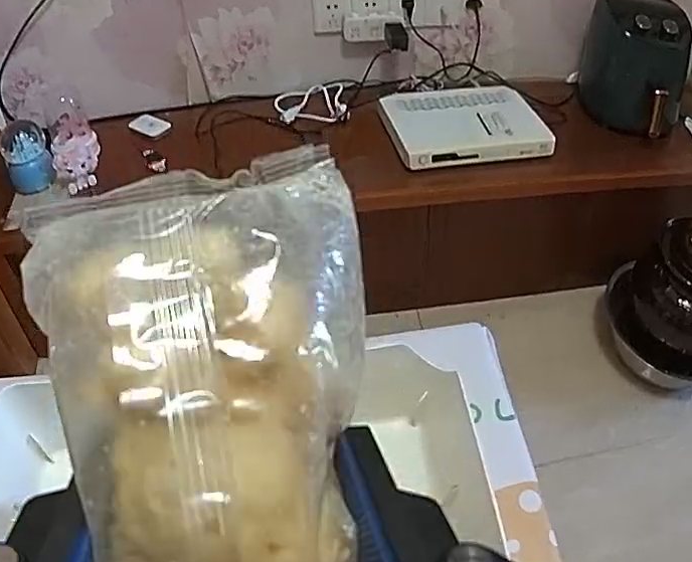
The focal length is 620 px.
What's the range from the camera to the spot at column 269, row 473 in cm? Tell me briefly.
Close to 9.5cm.

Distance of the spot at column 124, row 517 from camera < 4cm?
no

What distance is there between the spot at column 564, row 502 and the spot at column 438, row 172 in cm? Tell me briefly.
Roughly 67.5cm in a straight line.

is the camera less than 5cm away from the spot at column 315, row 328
no

